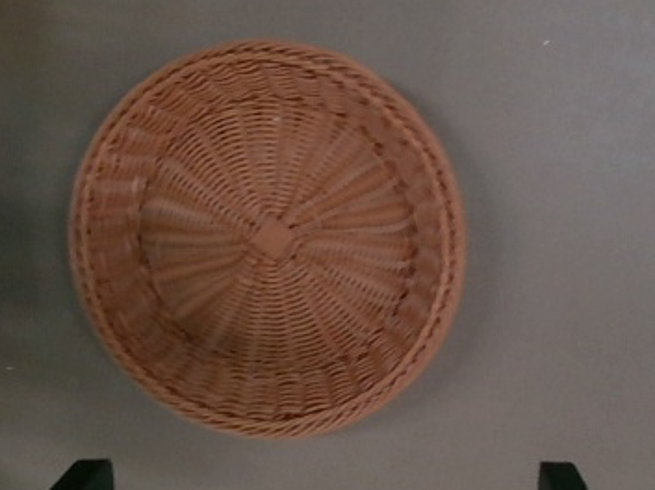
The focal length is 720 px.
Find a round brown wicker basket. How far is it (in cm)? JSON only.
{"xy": [271, 240], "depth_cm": 56.6}
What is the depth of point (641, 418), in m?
0.580
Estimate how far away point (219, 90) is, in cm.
53.8
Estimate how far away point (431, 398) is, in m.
0.589
